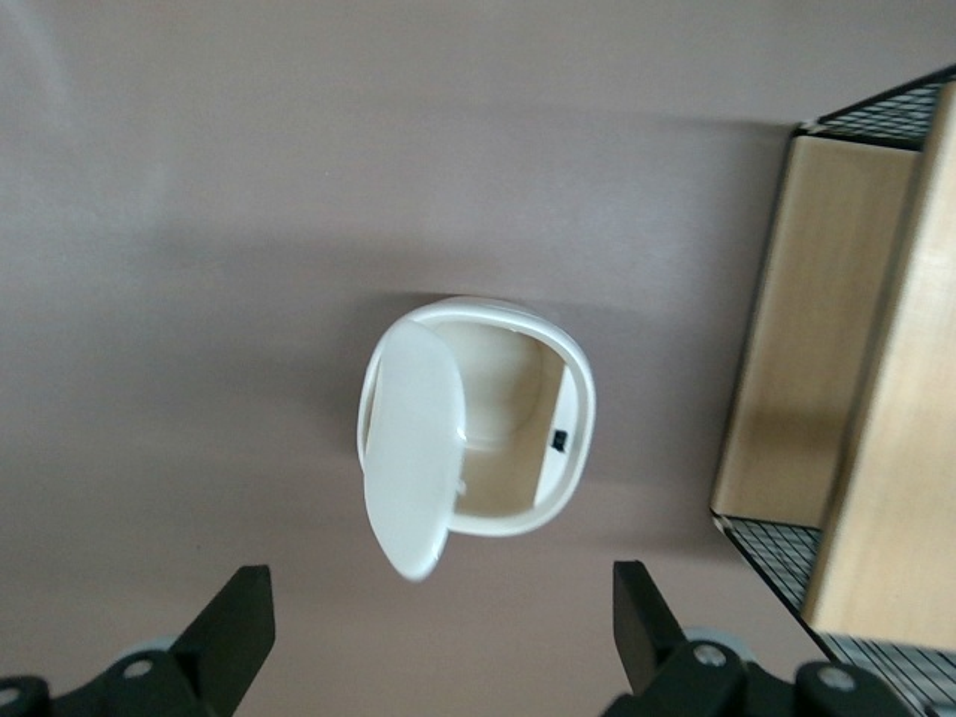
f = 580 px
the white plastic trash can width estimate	0.14 m
